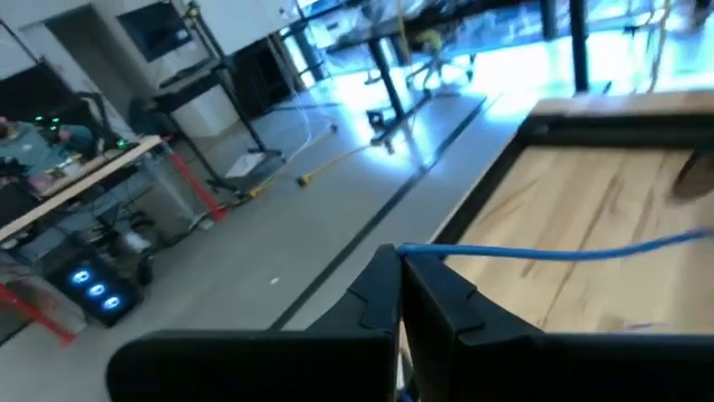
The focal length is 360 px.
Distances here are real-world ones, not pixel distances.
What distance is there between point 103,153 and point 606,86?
10.847 ft

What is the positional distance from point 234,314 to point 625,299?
1.861 meters

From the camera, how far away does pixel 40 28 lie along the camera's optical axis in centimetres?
297.0

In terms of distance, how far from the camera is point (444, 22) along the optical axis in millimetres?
1874

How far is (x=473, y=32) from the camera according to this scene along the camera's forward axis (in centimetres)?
324.3

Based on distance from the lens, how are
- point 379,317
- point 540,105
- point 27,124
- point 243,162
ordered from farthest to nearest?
point 243,162
point 27,124
point 540,105
point 379,317

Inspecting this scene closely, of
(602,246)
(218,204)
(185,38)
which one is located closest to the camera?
(602,246)

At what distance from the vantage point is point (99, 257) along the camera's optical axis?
7.076 feet

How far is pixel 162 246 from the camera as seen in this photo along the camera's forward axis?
2939 mm

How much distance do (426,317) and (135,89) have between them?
3868 millimetres

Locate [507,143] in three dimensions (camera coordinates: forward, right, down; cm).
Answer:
(60.6, 24.7, -10.3)

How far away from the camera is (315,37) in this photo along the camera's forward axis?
13.865ft

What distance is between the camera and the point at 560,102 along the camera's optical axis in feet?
2.147

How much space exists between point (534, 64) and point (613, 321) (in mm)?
3063

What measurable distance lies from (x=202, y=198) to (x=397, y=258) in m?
3.140

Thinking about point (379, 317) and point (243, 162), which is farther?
point (243, 162)

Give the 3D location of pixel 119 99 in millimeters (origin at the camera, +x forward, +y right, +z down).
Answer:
(3224, -2170, -944)

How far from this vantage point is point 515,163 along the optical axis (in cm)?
58.3

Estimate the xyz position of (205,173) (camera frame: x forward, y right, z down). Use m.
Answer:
(3.568, -1.533, -0.306)

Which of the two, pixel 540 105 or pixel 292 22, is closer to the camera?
pixel 540 105

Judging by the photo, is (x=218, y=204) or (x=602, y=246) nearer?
(x=602, y=246)

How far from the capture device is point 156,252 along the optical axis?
2916mm

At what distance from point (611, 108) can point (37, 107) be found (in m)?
3.188
